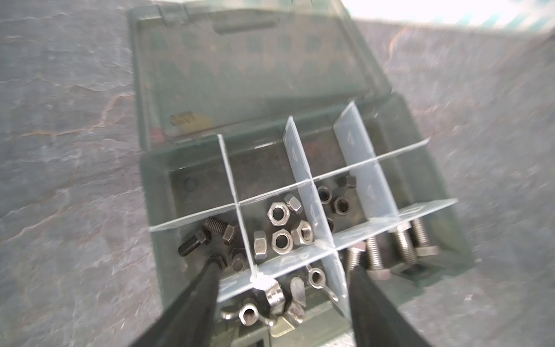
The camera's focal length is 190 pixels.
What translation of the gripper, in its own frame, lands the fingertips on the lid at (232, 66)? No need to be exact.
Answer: Left: 0.06 m / up: 0.08 m / forward: 0.23 m.
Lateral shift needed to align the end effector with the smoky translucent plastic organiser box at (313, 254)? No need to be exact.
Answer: Right: 0.03 m.
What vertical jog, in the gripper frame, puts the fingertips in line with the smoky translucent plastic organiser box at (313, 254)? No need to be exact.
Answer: Down: 0.06 m.
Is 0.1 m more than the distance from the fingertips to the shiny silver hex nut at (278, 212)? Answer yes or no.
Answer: No.
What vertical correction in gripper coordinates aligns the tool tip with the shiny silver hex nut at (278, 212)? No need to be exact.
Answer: Down: 0.06 m.
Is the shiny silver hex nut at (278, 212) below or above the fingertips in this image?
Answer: Above.
